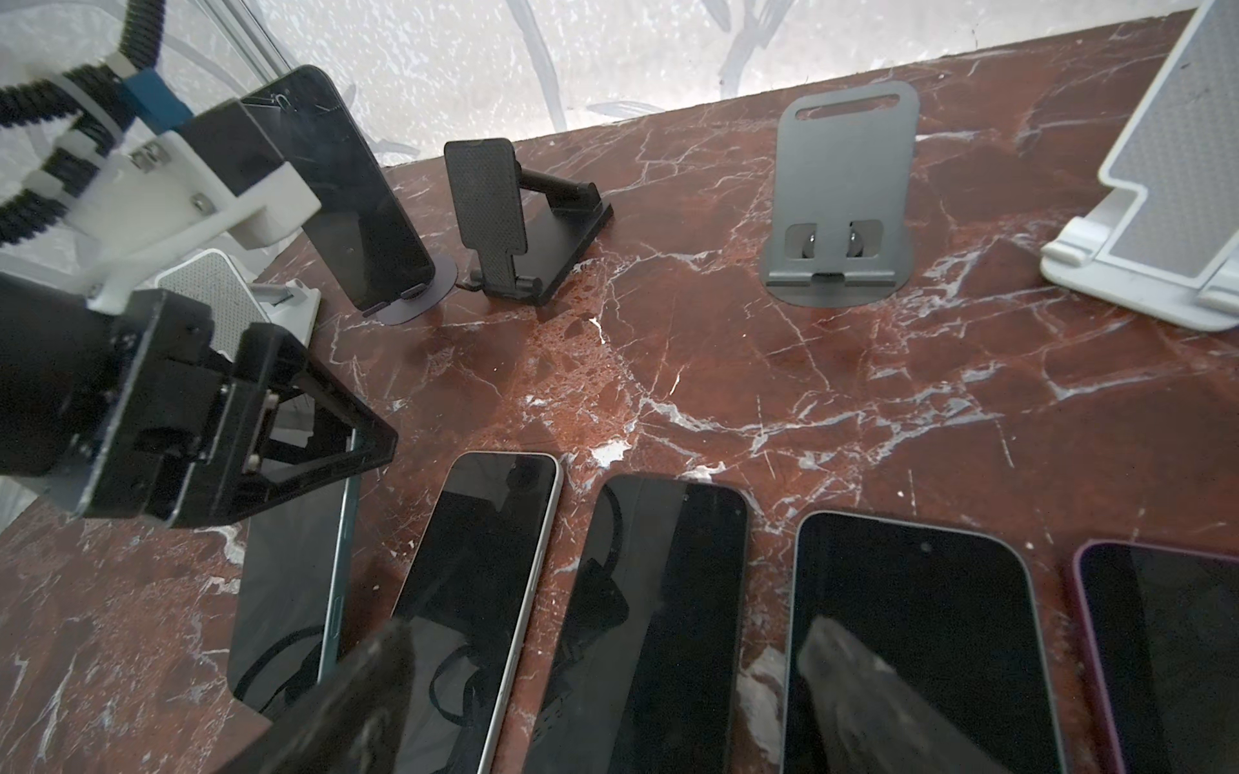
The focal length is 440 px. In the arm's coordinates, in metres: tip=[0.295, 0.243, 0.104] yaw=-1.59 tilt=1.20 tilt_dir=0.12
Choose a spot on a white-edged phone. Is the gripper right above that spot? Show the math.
White-edged phone: at (479, 589)
Going straight down, the gripper lands at: (680, 699)
Error right in the picture ≈ -0.090 m
Error up in the picture ≈ 0.045 m
Picture right, in the arm's axes = (cos(yaw), sin(yaw)) = (cos(-1.59), sin(-1.59)) = (-0.019, -1.000)
Picture up, in the arm's axes = (-sin(yaw), cos(yaw)) = (1.000, -0.019)
Move = error right × picture right + error up × picture up = -0.090 × (-0.019, -1.000) + 0.045 × (1.000, -0.019) = (0.047, 0.089) m
Target = tip + move = (0.295, 0.243) + (0.047, 0.089) = (0.342, 0.332) m
Length of the move = √(0.047² + 0.089²) = 0.101 m
Lined up (within 0.02 m)? 0.101 ≥ 0.02, so no
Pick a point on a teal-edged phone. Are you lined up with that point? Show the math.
Teal-edged phone: at (290, 576)
Going straight down, the gripper lands at: (680, 699)
Error right in the picture ≈ -0.179 m
Error up in the picture ≈ 0.052 m
Picture right, in the arm's axes = (cos(yaw), sin(yaw)) = (cos(-1.59), sin(-1.59)) = (-0.019, -1.000)
Picture up, in the arm's axes = (-sin(yaw), cos(yaw)) = (1.000, -0.019)
Move = error right × picture right + error up × picture up = -0.179 × (-0.019, -1.000) + 0.052 × (1.000, -0.019) = (0.055, 0.178) m
Target = tip + move = (0.295, 0.243) + (0.055, 0.178) = (0.350, 0.421) m
Length of the move = √(0.055² + 0.178²) = 0.186 m
Lined up (within 0.02 m)? 0.186 ≥ 0.02, so no
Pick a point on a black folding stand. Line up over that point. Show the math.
Black folding stand: at (519, 221)
Going straight down, the gripper lands at: (680, 699)
Error right in the picture ≈ -0.066 m
Error up in the picture ≈ 0.247 m
Picture right, in the arm's axes = (cos(yaw), sin(yaw)) = (cos(-1.59), sin(-1.59)) = (-0.019, -1.000)
Picture up, in the arm's axes = (-sin(yaw), cos(yaw)) = (1.000, -0.019)
Move = error right × picture right + error up × picture up = -0.066 × (-0.019, -1.000) + 0.247 × (1.000, -0.019) = (0.248, 0.061) m
Target = tip + move = (0.295, 0.243) + (0.248, 0.061) = (0.543, 0.304) m
Length of the move = √(0.248² + 0.061²) = 0.255 m
Lined up before the move (within 0.02 m)? 0.255 ≥ 0.02, so no
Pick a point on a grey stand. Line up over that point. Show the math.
Grey stand: at (838, 200)
Going straight down, the gripper lands at: (680, 699)
Error right in the picture ≈ 0.111 m
Error up in the picture ≈ 0.178 m
Picture right, in the arm's axes = (cos(yaw), sin(yaw)) = (cos(-1.59), sin(-1.59)) = (-0.019, -1.000)
Picture up, in the arm's axes = (-sin(yaw), cos(yaw)) = (1.000, -0.019)
Move = error right × picture right + error up × picture up = 0.111 × (-0.019, -1.000) + 0.178 × (1.000, -0.019) = (0.176, -0.114) m
Target = tip + move = (0.295, 0.243) + (0.176, -0.114) = (0.471, 0.129) m
Length of the move = √(0.176² + (-0.114)²) = 0.210 m
Lined up before the move (within 0.02 m)? 0.210 ≥ 0.02, so no
